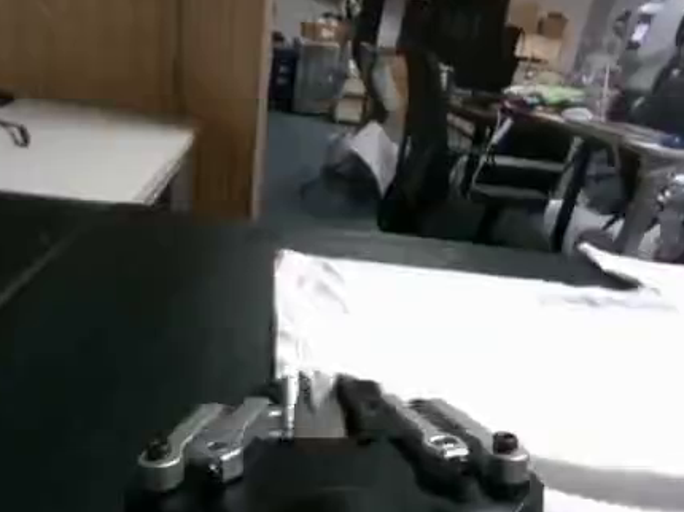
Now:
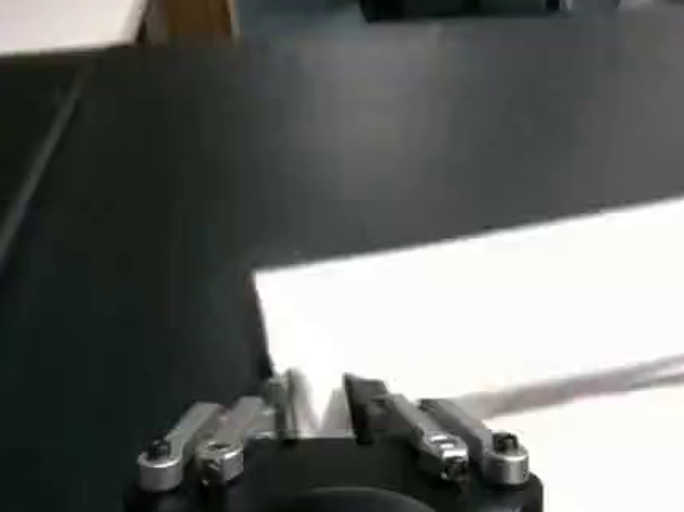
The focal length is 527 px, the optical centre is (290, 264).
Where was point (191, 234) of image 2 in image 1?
[135, 432]
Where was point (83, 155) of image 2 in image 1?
[45, 307]
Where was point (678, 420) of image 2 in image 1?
out of view
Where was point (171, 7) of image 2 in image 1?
[199, 185]
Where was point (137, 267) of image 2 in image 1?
[49, 467]
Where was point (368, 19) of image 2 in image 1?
[382, 229]
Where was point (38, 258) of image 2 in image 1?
out of view
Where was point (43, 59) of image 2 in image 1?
[49, 203]
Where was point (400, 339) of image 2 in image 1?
out of view
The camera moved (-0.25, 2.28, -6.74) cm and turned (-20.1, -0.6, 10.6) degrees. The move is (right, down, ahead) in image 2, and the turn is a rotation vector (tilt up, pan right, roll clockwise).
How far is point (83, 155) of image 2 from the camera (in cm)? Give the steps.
In image 1: (45, 307)
Lens distortion: small
Without the rotation = (45, 307) rotated by (20.1, 0.6, -10.6) degrees = (42, 165)
Disparity in x = 42 − 83 = -41 px
Pixels from centre = 42 − 290 = -248 px
Depth = (focal length × move right − pixels from centre × move ahead) / disparity = (527 × (-0.25) − (-248) × (-6.74)) / (-41) = (-131.75 − 1671.52) / (-41) = -1803.27 / (-41) = 44.0 cm
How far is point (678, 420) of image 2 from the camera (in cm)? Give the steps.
In image 1: out of view, so can't triangulate
Estimated depth ≈ 22.4 cm
